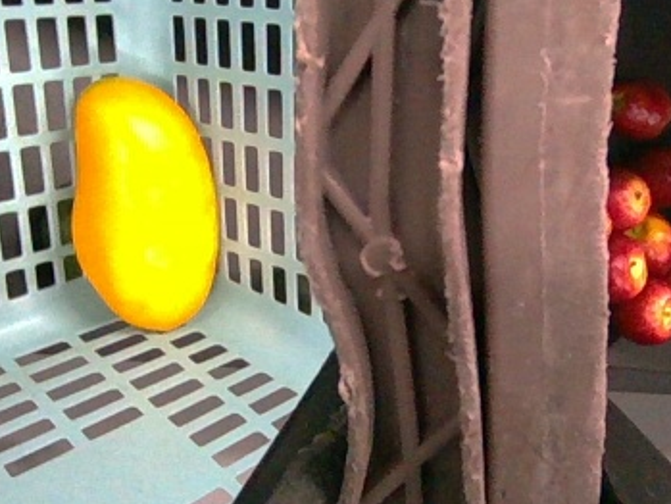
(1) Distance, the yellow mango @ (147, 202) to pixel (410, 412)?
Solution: 0.26 metres.
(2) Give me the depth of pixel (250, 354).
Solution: 0.33 metres.
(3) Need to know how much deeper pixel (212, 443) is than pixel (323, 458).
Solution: 0.21 metres.
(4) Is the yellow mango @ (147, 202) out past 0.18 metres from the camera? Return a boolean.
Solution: True
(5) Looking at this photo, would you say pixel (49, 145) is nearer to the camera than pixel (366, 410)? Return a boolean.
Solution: False
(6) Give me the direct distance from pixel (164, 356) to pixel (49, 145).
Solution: 0.10 metres.
